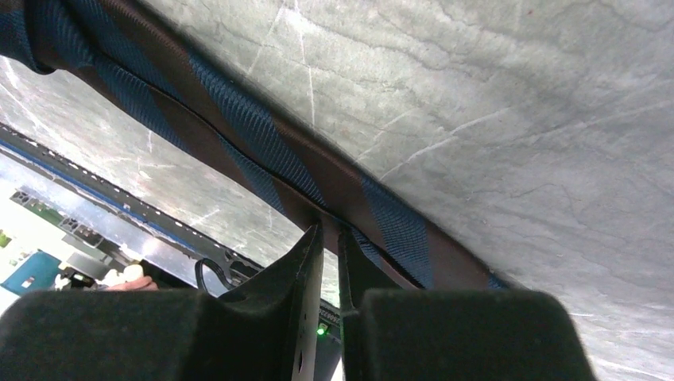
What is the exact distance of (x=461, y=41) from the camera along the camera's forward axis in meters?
0.063

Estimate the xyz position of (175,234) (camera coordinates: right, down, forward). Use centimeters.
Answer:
(-16.0, 4.4, 32.8)

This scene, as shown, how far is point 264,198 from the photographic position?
0.147m

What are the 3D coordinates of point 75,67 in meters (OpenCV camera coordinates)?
(-0.095, -0.043, 0.121)

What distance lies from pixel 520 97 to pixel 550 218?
41 mm

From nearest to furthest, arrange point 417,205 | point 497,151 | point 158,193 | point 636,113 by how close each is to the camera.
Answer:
point 636,113 → point 497,151 → point 417,205 → point 158,193

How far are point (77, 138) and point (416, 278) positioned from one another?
0.233 metres

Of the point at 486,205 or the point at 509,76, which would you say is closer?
the point at 509,76

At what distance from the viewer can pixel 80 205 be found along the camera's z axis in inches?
18.89

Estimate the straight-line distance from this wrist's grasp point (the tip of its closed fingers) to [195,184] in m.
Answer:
0.093

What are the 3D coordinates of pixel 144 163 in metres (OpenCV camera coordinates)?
(-0.120, -0.015, 0.206)

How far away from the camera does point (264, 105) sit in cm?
10.3

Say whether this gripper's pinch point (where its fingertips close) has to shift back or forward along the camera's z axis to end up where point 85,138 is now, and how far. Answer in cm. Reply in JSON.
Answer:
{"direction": "forward", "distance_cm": 6.8}

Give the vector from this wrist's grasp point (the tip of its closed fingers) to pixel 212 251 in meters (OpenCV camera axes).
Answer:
(-0.113, 0.038, 0.163)

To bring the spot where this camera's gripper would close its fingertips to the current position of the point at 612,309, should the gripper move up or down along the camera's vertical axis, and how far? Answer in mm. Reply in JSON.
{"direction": "down", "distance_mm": 22}

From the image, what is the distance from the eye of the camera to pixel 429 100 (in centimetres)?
7.8

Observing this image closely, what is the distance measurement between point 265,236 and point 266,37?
15.4 centimetres

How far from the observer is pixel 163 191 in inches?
9.43

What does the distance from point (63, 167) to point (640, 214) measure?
0.405 meters

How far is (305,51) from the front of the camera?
82mm

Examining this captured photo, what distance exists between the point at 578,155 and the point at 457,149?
0.025 meters

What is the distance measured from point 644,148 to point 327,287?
8.39 inches

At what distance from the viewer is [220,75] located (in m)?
0.100

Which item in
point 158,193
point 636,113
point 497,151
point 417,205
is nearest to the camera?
point 636,113

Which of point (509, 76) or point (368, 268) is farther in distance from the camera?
point (368, 268)

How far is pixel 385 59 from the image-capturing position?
7.4cm

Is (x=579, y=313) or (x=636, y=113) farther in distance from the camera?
(x=579, y=313)
